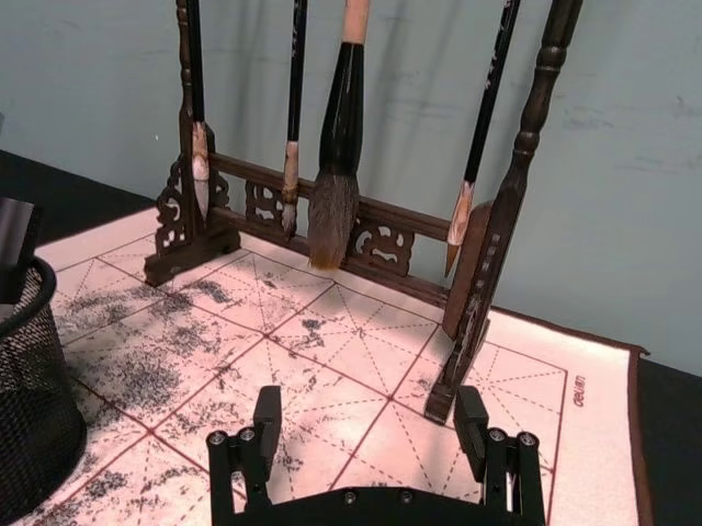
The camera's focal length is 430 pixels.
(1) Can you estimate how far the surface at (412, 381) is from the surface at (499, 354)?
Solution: approx 7.8cm
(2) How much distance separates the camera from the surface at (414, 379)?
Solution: Its depth is about 29.1cm.
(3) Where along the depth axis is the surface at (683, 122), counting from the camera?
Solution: The camera is 28.4cm from the surface at (683, 122).
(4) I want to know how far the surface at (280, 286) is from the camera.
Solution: The camera is 37.7cm from the surface at (280, 286).
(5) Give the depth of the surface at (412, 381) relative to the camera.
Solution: Roughly 28.9cm.
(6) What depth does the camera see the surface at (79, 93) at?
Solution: Looks like 53.2cm.
